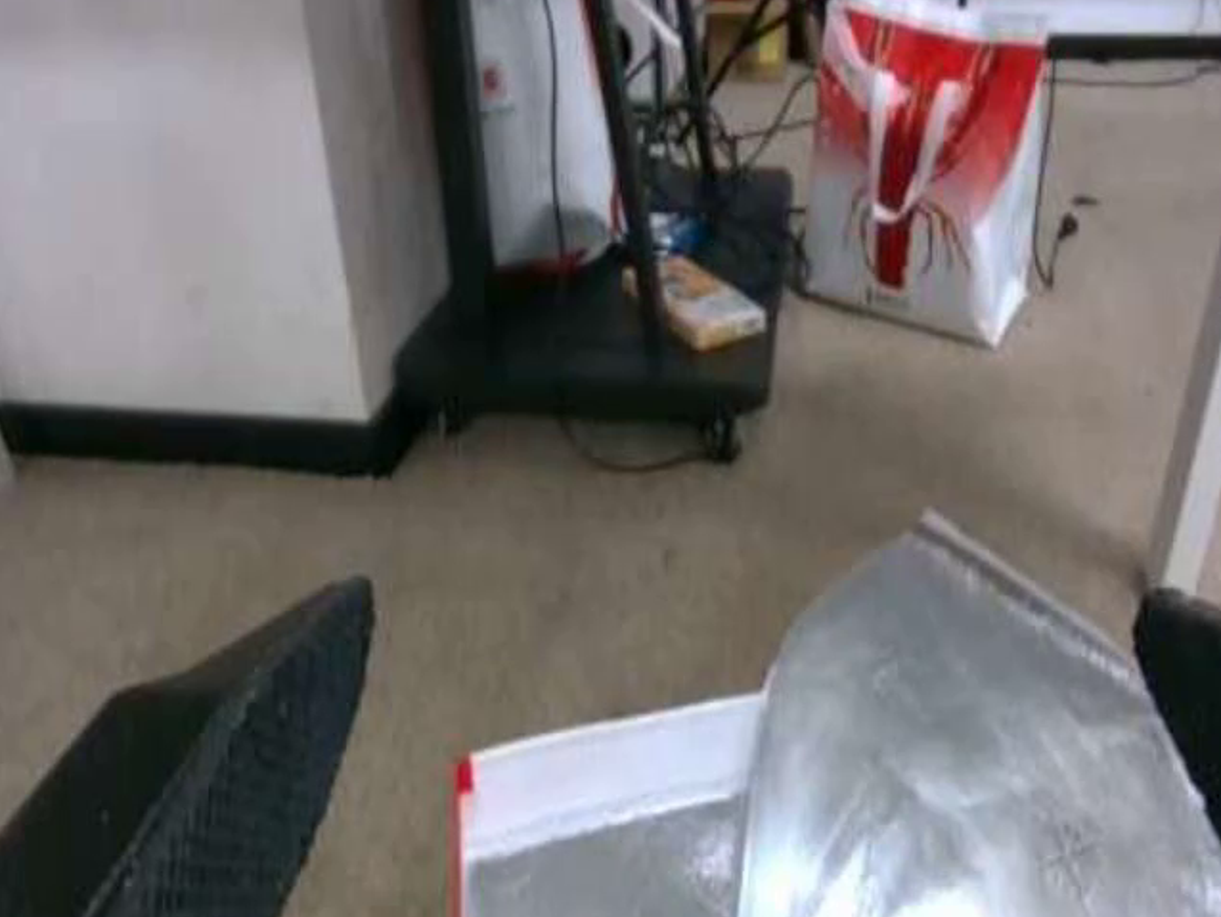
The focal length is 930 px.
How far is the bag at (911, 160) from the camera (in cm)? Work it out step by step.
Actual size ~ 28.9 cm
Edges: (815, 151), (1037, 173)
Apparent size = sqrt((1037 - 815)**2 + (173 - 151)**2) = 223 px
Distance from the camera = focal length * actual size / apparent size = 930 * 28.9 / 223 = 120.5 cm
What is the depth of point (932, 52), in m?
1.151
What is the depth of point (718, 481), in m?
1.000
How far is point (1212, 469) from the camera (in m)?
0.742
